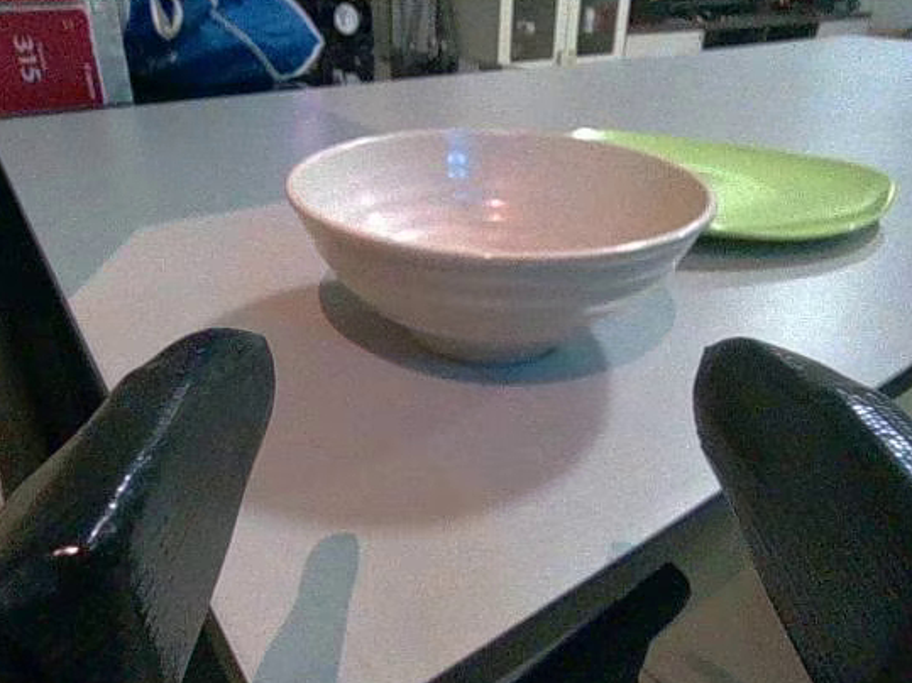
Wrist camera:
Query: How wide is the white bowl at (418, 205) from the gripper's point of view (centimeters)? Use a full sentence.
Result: The estimated width of the white bowl at (418, 205) is 12.2 cm.
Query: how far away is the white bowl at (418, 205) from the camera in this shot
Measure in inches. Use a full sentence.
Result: From where the picture was taken, the white bowl at (418, 205) is about 12.8 in away.
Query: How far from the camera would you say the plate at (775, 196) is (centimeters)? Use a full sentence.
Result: From where the picture was taken, the plate at (775, 196) is about 46.2 cm away.
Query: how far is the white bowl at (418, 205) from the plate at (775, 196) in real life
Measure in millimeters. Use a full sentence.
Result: The segment joining the plate at (775, 196) and the white bowl at (418, 205) has a length of 274 mm.
